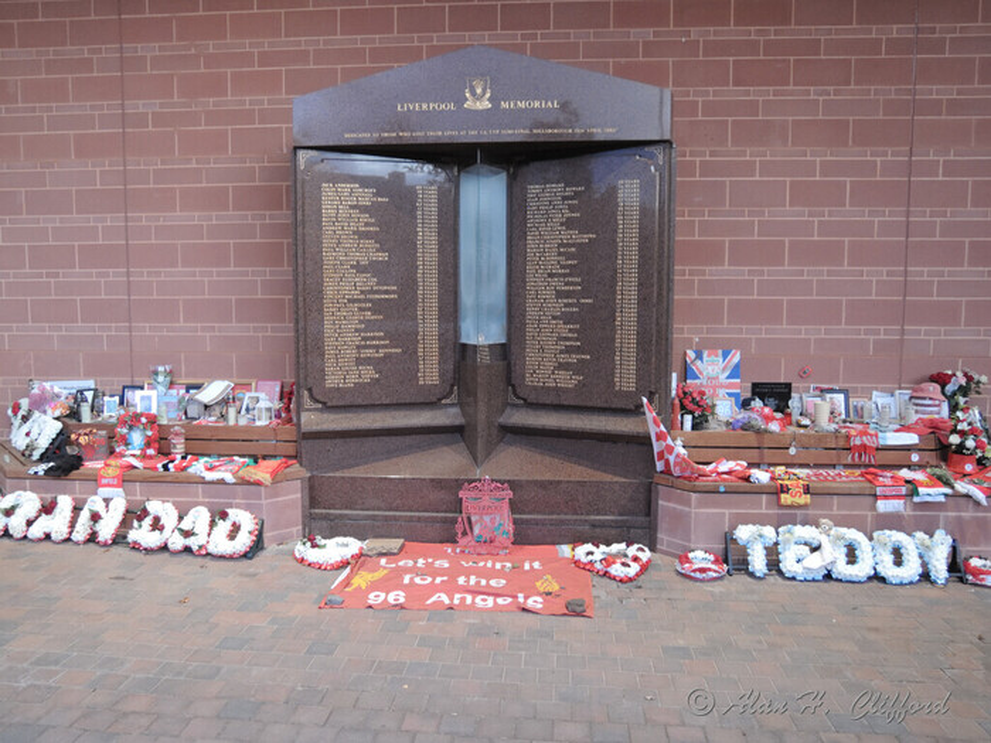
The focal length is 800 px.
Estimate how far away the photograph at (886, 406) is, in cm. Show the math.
Endpoints: (880, 391), (880, 422)
True span ~ 23.3 cm
Span in the image = 422 - 391 = 31 px
Depth = focal length * true span / span in the image = 800 * 23.3 / 31 = 601.3 cm
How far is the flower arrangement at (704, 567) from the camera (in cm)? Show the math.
Endpoints: (675, 567), (727, 567)
True span ~ 32.1 cm
Span in the image = 727 - 675 = 52 px
Depth = focal length * true span / span in the image = 800 * 32.1 / 52 = 493.8 cm
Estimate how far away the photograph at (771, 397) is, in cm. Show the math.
Endpoints: (751, 395), (791, 395)
True span ~ 31.0 cm
Span in the image = 791 - 751 = 40 px
Depth = focal length * true span / span in the image = 800 * 31.0 / 40 = 620.0 cm
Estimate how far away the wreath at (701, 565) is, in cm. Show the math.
Endpoints: (675, 567), (727, 567)
True span ~ 32.1 cm
Span in the image = 727 - 675 = 52 px
Depth = focal length * true span / span in the image = 800 * 32.1 / 52 = 493.8 cm
